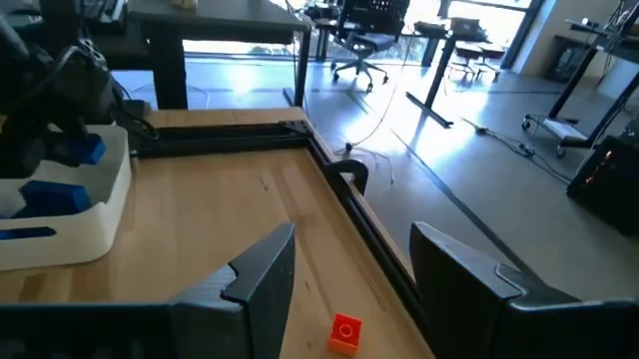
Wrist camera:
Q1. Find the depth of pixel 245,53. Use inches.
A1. Pixel 245,53 sits about 154.7 inches away.

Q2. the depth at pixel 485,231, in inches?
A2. Somewhere near 78.3 inches.

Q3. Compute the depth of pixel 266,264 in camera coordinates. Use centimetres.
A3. Its depth is about 7.4 centimetres.

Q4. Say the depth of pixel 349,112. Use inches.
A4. Maybe 125.5 inches.

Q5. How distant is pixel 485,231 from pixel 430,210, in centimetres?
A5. Around 34.6 centimetres.

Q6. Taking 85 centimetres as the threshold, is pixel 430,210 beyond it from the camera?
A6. Yes

